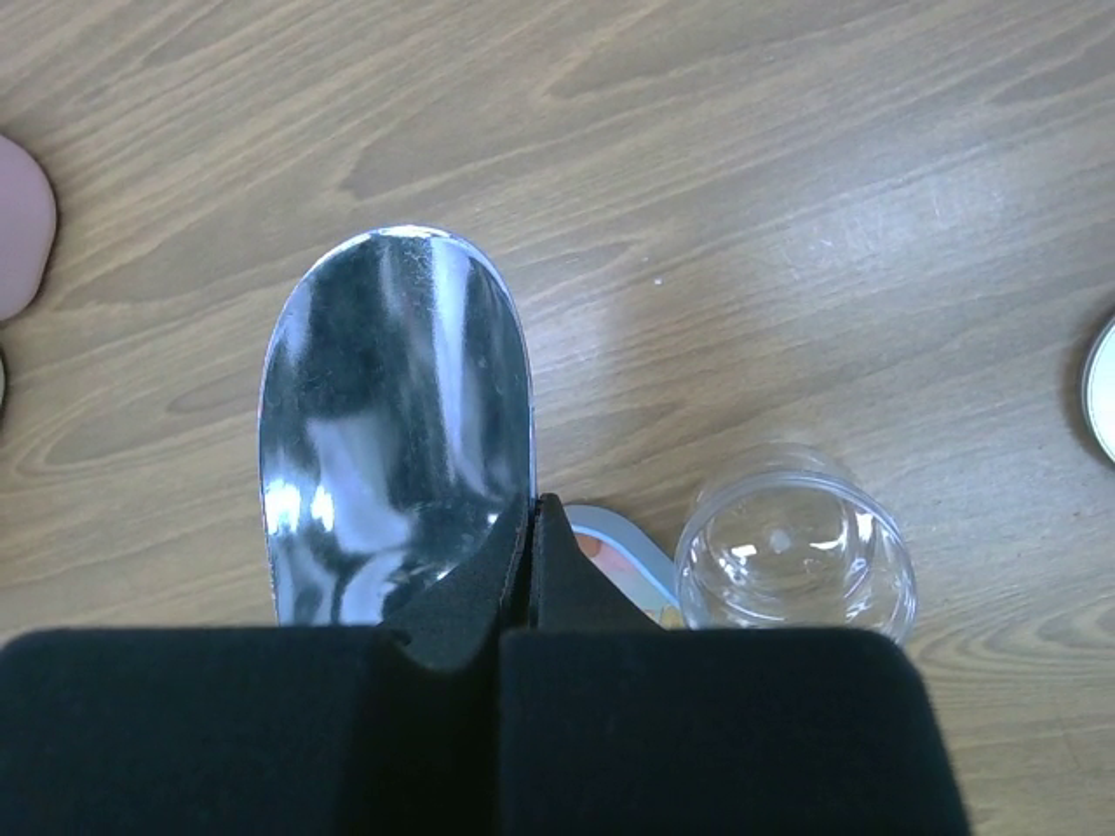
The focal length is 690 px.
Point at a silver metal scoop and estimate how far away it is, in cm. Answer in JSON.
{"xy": [396, 410], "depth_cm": 13.7}
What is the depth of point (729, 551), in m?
0.305
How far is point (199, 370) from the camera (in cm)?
35.8
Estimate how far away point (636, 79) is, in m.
0.285
